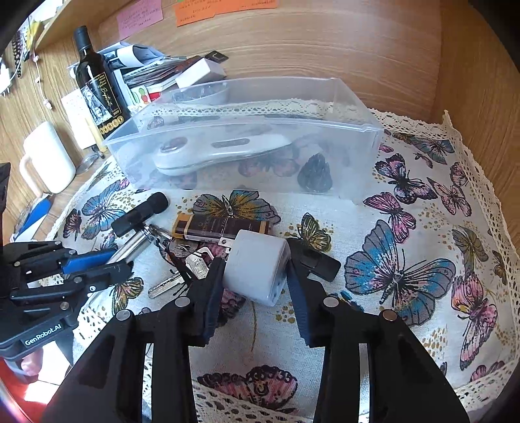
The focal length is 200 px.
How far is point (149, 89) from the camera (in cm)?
28.1
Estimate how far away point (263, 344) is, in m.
0.102
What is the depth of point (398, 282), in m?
0.110
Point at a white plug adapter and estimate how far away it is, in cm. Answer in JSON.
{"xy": [258, 267], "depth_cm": 10.0}
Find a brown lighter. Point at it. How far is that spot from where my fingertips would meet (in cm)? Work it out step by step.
Where the fingertips would meet: at (256, 271), depth ≈ 12.9 cm
Brown lighter: at (221, 226), depth ≈ 15.1 cm
Ahead = object depth − fingertip depth = 15.1 − 12.9 = 2.2 cm
Right of the fingertips ≈ -2.6 cm
Down from the fingertips ≈ -2.8 cm
Total distance = √(ahead² + right² + down²) = √(2.2² + (-2.6)² + (-2.8)²) = 4.4 cm
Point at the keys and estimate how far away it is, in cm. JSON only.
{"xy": [189, 260], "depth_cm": 14.3}
